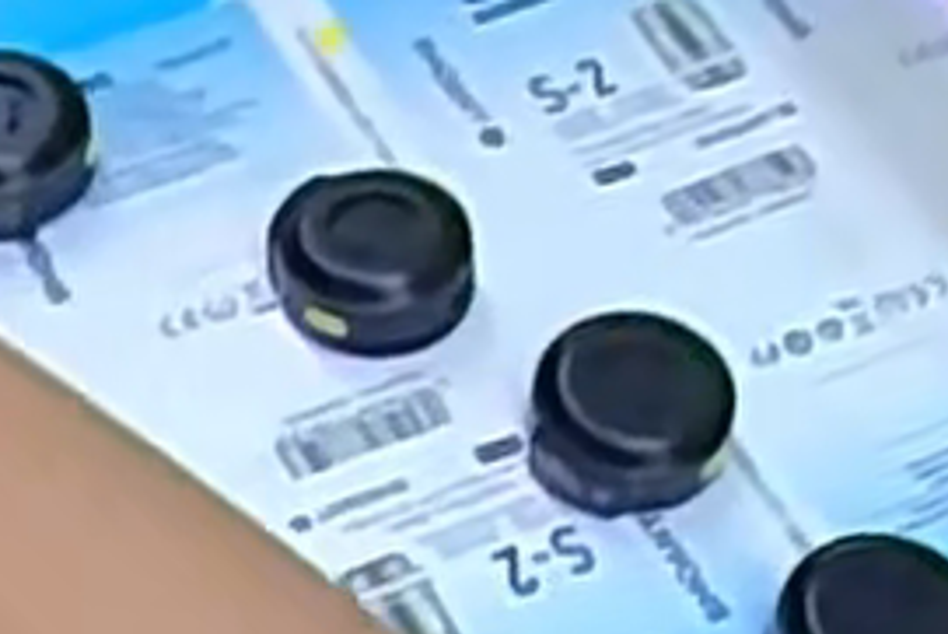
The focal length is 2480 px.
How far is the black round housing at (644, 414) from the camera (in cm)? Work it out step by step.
Endpoints: (528, 410), (736, 410)
Actual size ≈ 3.1 cm
Size in the image = 736 - 528 = 208 px
Distance = focal length · actual size / size in the image = 2480 · 3.1 / 208 = 37.0 cm
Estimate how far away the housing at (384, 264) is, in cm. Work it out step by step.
Endpoints: (267, 264), (474, 264)
Actual size ≈ 3.2 cm
Size in the image = 474 - 267 = 207 px
Distance = focal length · actual size / size in the image = 2480 · 3.2 / 207 = 38.3 cm
